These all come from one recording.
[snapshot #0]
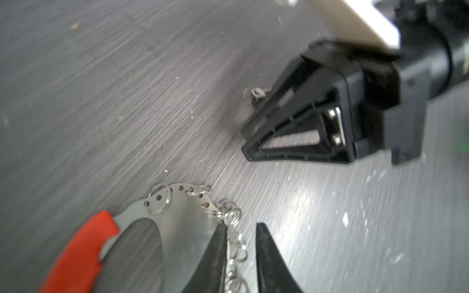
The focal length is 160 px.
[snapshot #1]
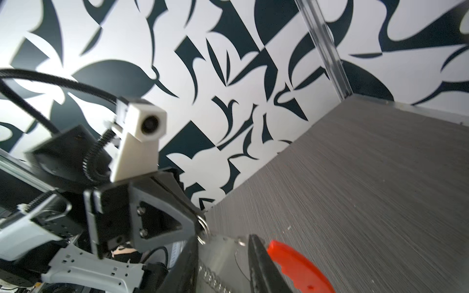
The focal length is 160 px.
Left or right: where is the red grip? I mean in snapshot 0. left
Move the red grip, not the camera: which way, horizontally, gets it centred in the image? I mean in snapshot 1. left
